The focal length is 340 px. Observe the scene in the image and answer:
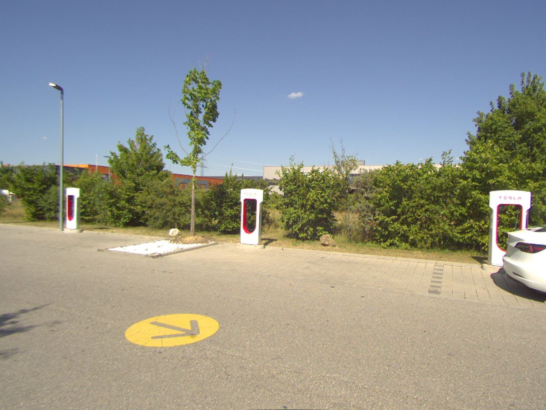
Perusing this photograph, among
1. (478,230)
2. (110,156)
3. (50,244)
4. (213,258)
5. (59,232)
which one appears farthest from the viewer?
(110,156)

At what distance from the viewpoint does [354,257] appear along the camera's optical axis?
8815mm

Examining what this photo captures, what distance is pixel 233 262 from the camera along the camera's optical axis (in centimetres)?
819

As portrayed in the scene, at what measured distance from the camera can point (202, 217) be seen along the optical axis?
14.7m

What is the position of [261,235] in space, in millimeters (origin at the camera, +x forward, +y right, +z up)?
(12372, -403, -1096)

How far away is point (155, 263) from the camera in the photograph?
7.88 m

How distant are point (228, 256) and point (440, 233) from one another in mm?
6556

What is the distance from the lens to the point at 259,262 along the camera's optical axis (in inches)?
320

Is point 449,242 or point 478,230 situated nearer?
point 478,230

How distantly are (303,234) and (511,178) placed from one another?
697cm

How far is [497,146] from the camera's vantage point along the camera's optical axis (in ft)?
37.1

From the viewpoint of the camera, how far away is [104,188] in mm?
16710

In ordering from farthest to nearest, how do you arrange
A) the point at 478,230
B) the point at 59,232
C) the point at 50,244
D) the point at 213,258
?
the point at 59,232
the point at 50,244
the point at 478,230
the point at 213,258

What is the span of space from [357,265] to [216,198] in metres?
7.44

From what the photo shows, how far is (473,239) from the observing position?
33.8 feet

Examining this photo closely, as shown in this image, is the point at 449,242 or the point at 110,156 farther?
the point at 110,156

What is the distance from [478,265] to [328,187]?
18.2ft

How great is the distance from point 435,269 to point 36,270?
8400 mm

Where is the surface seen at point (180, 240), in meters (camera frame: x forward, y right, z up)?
(11.44, -3.09, -1.14)

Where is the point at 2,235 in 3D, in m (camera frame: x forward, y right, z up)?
(12.82, -9.86, -1.08)

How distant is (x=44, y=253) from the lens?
361 inches

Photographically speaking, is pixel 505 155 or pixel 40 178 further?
pixel 40 178

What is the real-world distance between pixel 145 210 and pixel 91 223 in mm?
3497
